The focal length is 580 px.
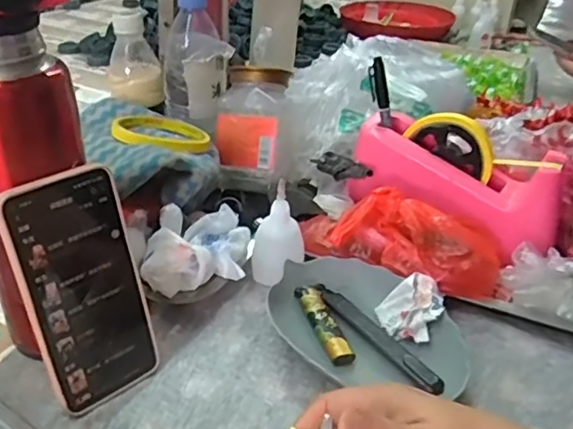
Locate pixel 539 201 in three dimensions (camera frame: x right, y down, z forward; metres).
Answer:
(0.221, -0.011, 0.527)

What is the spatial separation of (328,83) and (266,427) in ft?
1.295

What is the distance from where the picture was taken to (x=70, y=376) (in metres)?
0.382

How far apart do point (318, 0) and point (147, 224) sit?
1.189 metres

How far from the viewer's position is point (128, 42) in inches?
24.54

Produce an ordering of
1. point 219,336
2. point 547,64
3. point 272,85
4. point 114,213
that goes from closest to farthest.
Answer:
point 114,213 < point 219,336 < point 272,85 < point 547,64

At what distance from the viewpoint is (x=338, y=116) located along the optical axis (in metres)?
0.645

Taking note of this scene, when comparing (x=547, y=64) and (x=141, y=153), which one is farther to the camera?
(x=547, y=64)

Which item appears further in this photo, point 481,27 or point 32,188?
point 481,27

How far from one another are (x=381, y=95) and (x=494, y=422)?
33.9cm

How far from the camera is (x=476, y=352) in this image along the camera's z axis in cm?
45.8

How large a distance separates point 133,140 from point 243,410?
0.264m

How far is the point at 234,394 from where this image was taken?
16.47 inches

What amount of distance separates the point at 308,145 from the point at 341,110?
52 millimetres

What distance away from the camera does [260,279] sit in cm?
52.0

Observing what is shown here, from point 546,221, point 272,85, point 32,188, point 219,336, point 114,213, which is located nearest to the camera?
point 32,188

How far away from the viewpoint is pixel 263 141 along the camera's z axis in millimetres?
599

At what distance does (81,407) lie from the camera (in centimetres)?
39.0

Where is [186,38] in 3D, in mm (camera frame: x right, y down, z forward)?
(-112, -197, 655)

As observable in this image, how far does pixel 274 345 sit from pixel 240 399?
58 millimetres

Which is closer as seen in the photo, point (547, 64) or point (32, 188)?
point (32, 188)

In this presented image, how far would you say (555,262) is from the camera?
494 mm

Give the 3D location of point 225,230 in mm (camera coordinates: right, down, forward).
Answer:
(-54, 14, 514)
